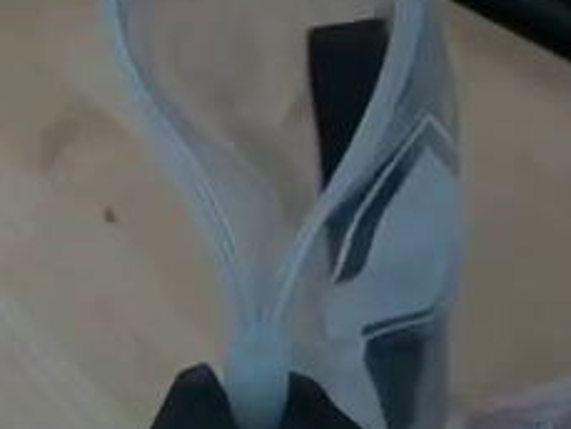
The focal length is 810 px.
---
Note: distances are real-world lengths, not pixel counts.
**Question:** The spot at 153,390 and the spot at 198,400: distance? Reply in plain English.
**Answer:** The segment joining the spot at 153,390 and the spot at 198,400 has a length of 0.212 m.

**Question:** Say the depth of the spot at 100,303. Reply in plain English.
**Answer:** The spot at 100,303 is at a depth of 0.316 m.

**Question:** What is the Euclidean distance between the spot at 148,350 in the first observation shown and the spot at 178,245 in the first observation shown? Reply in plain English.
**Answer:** In the real scene, the spot at 148,350 in the first observation shown and the spot at 178,245 in the first observation shown are separated by 0.044 m, point to point.

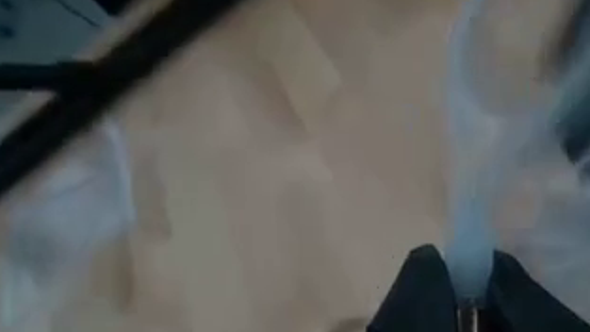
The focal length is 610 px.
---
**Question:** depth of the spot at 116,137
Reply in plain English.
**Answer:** In this image, the depth of the spot at 116,137 is roughly 0.636 m.

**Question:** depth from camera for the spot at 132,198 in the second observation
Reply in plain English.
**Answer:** Along the camera's viewing axis, the spot at 132,198 in the second observation is 0.550 m out.

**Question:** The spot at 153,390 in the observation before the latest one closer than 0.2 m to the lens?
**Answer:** No.

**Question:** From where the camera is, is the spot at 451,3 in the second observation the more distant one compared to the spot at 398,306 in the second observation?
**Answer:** Yes.

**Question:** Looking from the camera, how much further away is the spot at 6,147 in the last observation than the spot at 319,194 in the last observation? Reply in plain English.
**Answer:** The spot at 6,147 in the last observation is farther from the camera than the spot at 319,194 in the last observation by 0.317 m.

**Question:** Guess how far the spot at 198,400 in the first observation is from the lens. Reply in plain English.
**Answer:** The depth of the spot at 198,400 in the first observation is 0.091 m.

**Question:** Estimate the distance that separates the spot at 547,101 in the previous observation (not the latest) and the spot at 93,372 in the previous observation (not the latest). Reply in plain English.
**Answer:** The 3D distance between the spot at 547,101 in the previous observation (not the latest) and the spot at 93,372 in the previous observation (not the latest) comes to 0.200 m.

